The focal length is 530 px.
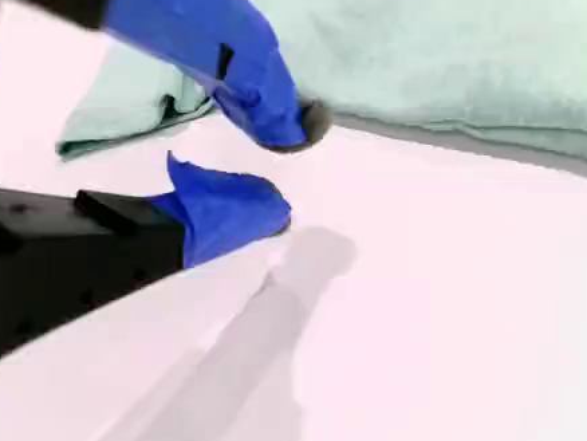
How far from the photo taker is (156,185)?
0.17 meters

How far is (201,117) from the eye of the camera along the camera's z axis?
0.580 ft

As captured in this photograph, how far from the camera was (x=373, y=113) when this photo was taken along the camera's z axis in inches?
5.53

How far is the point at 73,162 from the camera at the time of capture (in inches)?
7.80
